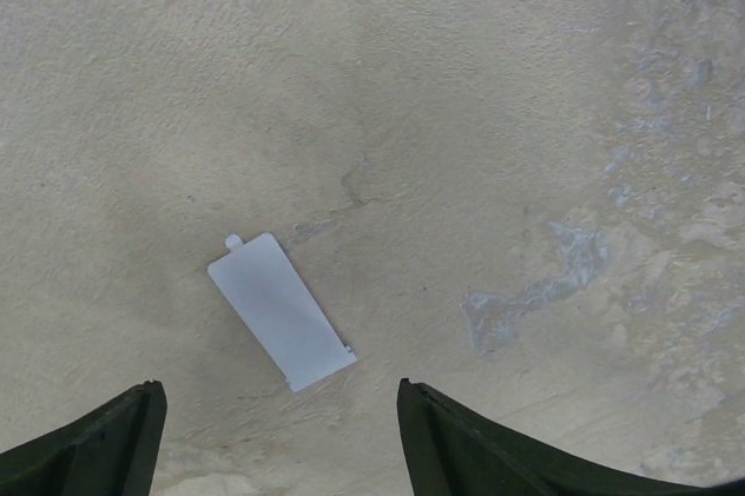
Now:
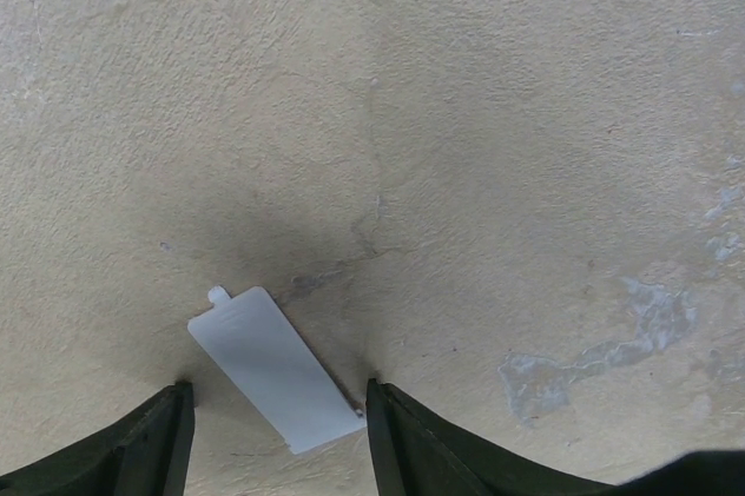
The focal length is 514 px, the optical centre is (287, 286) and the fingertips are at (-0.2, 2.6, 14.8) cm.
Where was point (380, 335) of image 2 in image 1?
[364, 276]
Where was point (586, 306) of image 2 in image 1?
[525, 248]
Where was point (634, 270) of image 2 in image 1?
[559, 215]
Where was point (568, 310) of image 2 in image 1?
[512, 251]
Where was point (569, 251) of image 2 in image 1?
[509, 200]
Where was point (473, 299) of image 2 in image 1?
[437, 243]
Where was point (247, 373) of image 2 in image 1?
[257, 315]
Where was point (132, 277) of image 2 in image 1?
[162, 227]
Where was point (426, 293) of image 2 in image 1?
[400, 238]
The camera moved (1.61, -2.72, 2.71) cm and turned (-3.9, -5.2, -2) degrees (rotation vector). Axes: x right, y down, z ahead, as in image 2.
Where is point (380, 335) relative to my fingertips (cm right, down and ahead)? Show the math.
Same point in image 1: (364, 276)
Lens distortion: small
With the camera's turn undone = (364, 276) rotated by (3.9, 5.2, 2) degrees = (414, 244)
Parallax in y = 244 - 335 = -91 px
Pixels from centre = 244 - 286 = -42 px
Depth = (focal length · move down - pixels from centre · move ahead) / parallax = (514 · (-2.72) - (-42) · 2.71) / (-91) = (-1398.08 - (-113.82)) / (-91) = -1284.26 / (-91) = 14.1 cm
Right of the camera = (x - centre x) · depth / focal length = (380 - 287) · 14.1 / 514 = 2.6 cm
Down from the camera = (y - centre y) · depth / focal length = (335 - 286) · 14.1 / 514 = 1.3 cm
From the fingertips = (right, down, depth) - fingertips = (2.6, 1.3, 14.1) - (-0.2, 2.6, 14.8) = (2.8, -1.3, -0.7) cm
Would closing now pinch that exact spot? maybe
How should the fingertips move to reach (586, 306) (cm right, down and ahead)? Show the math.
Same point in image 1: (525, 248)
Lens distortion: small
With the camera's turn undone = (525, 248) rotated by (3.9, 5.2, 2) degrees = (588, 220)
Parallax in y = 220 - 306 = -86 px
Pixels from centre = 220 - 286 = -66 px
Depth = (focal length · move down - pixels from centre · move ahead) / parallax = (514 · (-2.72) - (-66) · 2.71) / (-86) = (-1398.08 - (-178.86)) / (-86) = -1219.22 / (-86) = 14.2 cm
Right of the camera = (x - centre x) · depth / focal length = (586 - 287) · 14.2 / 514 = 8.3 cm
Down from the camera = (y - centre y) · depth / focal length = (306 - 286) · 14.2 / 514 = 0.6 cm
From the fingertips = (right, down, depth) - fingertips = (8.3, 0.6, 14.2) - (-0.2, 2.6, 14.8) = (8.5, -2.0, -0.6) cm
Would closing now pinch that exact spot? no
